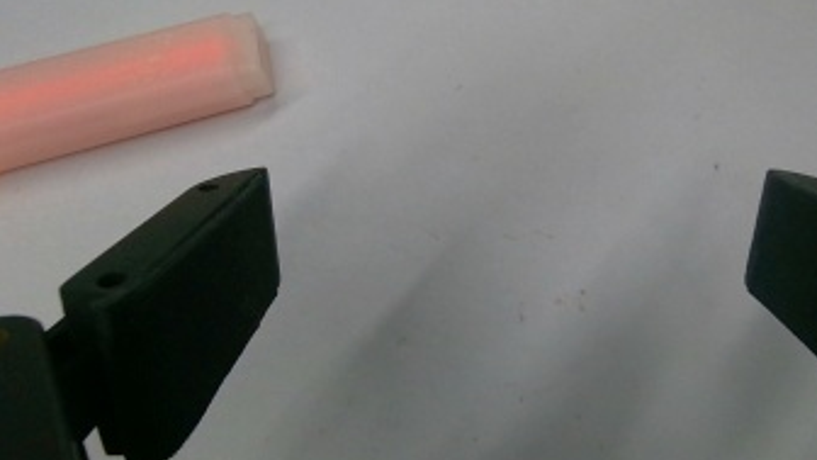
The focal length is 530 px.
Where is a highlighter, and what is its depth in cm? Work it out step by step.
Position in the image: (105, 96)
Edges: (96, 47), (119, 139)
Span in the image = sqrt((119 - 96)^2 + (139 - 47)^2) = 95 px
Actual span ≈ 2.6 cm
Distance = focal length * actual span / span in the image = 530 * 2.6 / 95 = 14.5 cm
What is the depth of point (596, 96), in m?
0.15
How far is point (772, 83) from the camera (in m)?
0.15
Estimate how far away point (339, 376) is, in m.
0.12
